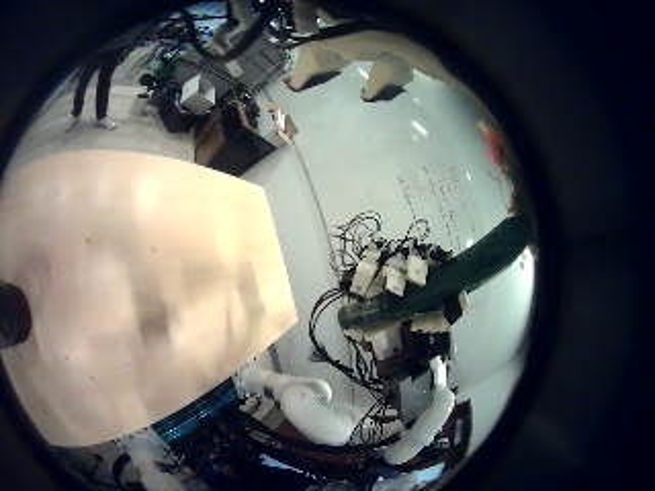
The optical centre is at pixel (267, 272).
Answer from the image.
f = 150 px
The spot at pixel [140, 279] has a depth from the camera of 12 inches.
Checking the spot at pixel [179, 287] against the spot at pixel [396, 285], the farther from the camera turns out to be the spot at pixel [179, 287].
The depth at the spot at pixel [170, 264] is 15 inches.
